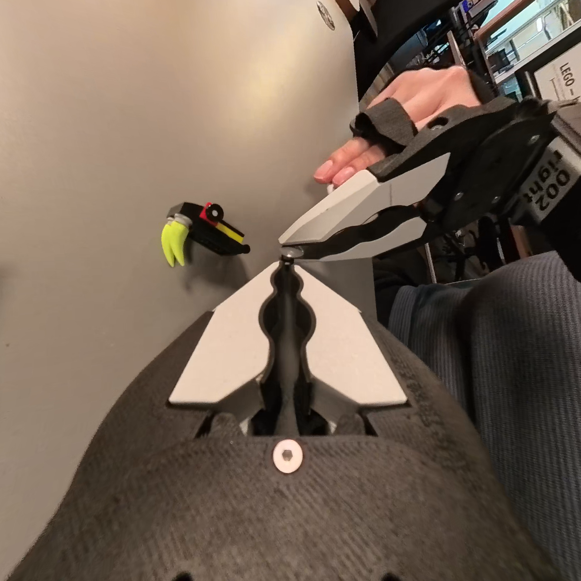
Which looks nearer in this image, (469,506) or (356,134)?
(469,506)

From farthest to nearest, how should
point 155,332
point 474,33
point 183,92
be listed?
point 474,33, point 183,92, point 155,332

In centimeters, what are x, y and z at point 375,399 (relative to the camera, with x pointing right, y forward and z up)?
(2.3, 6.5, -2.9)

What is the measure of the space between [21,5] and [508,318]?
342 millimetres

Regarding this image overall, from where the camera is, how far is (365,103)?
1.78m

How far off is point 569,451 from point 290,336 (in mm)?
187

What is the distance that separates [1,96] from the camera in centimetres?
8.9

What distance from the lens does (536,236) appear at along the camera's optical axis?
147.2 centimetres

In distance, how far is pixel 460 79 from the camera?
14.1 centimetres

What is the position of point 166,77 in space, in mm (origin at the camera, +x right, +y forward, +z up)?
(-70, 138, 120)

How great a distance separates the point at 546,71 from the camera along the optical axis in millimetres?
488

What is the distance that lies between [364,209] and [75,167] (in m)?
0.14

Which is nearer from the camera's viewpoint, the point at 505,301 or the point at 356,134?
the point at 356,134

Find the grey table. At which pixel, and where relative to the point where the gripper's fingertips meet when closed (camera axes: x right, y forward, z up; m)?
(126, 126), offset (-0.079, -0.035, 0.064)

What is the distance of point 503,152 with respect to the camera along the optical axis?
0.14 meters

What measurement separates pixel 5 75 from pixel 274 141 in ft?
0.46

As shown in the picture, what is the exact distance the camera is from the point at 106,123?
0.11 metres

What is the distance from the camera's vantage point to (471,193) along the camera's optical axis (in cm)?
15.4
